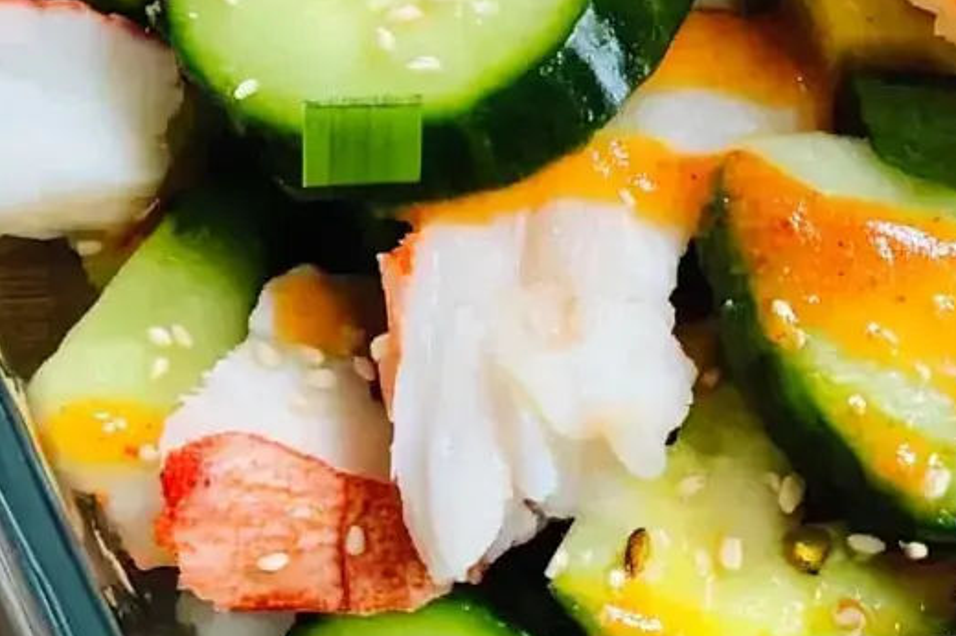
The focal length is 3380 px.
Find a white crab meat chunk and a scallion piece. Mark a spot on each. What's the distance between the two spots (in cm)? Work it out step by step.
White crab meat chunk: at (570, 302), depth ≈ 23.8 cm
Scallion piece: at (944, 131), depth ≈ 24.4 cm
Offset across the image ≈ 2.9 cm
Depth offset = 24.4 - 23.8 = 0.6 cm
Total distance = sqrt(offset across the image^2 + depth offset^2) = sqrt(2.9^2 + 0.6^2) = 3.0 cm
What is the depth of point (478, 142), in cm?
23.8
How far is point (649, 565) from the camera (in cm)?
23.5
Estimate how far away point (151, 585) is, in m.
0.245
